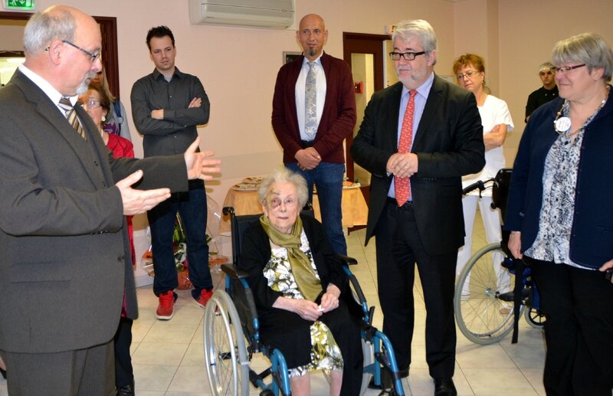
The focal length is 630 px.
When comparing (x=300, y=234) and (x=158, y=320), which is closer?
(x=300, y=234)

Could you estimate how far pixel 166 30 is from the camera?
4188mm

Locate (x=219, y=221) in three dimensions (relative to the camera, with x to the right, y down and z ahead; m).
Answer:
(-0.73, 0.20, 5.24)

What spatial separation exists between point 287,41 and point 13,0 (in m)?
2.46

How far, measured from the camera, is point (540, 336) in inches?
146

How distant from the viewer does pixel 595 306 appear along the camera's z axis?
2379 millimetres

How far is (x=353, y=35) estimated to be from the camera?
22.0 feet

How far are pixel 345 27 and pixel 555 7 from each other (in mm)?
2786

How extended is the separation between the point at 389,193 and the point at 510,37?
5915mm

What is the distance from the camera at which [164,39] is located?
418 cm

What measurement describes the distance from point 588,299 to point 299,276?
118 cm

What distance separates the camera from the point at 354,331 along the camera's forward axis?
8.50 ft

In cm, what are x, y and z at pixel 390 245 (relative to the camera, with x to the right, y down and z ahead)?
(39, 22, 293)

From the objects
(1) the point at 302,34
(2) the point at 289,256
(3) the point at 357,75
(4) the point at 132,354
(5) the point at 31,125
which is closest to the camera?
(5) the point at 31,125

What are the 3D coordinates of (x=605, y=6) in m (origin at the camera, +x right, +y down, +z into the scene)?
(3.38, -2.17, 7.07)

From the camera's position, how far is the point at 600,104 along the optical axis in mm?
2408

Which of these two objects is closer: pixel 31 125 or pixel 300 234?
pixel 31 125

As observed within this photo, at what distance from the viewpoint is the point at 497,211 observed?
406 centimetres

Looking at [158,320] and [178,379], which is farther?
[158,320]

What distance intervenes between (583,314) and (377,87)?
198 inches

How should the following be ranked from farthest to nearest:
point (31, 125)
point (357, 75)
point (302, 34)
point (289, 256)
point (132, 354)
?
point (357, 75)
point (302, 34)
point (132, 354)
point (289, 256)
point (31, 125)

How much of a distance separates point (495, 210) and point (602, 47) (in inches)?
72.2

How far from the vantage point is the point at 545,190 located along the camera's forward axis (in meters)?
2.48
